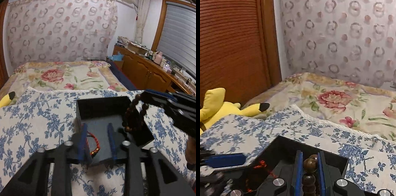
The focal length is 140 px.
Operator: How distant is the yellow plush toy at (218, 111) from pixel (309, 125)? Answer in mm.
Robot: 463 mm
Operator: the depth at the yellow plush toy at (218, 111)? Answer in mm.
Robot: 610 mm
Operator: Range to pixel (344, 46)? Answer in mm.
Robot: 1764 mm
